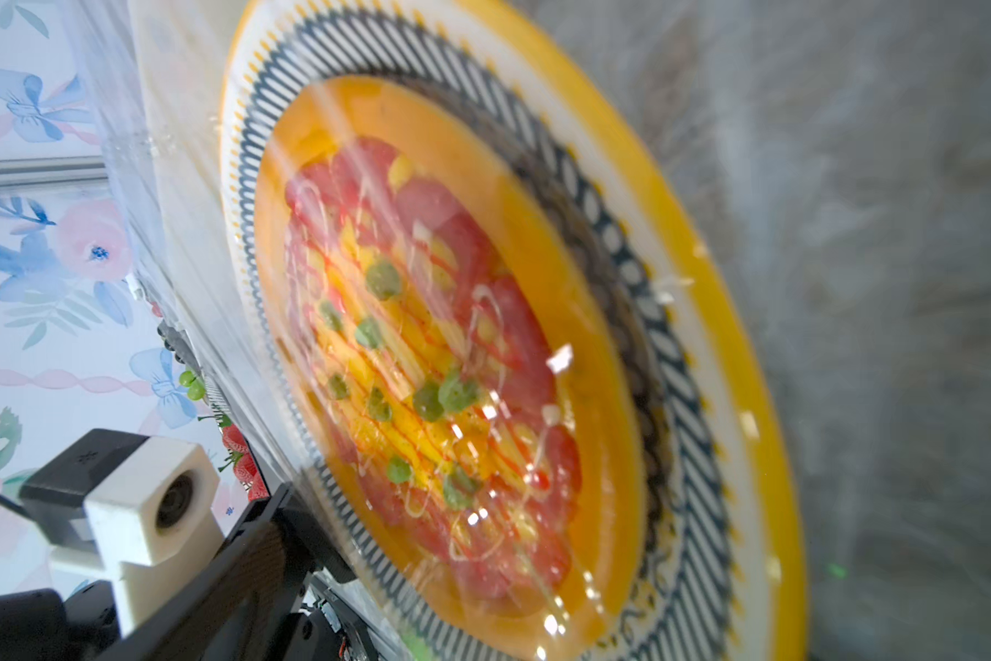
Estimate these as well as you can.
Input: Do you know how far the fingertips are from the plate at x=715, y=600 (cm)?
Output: Roughly 5 centimeters.
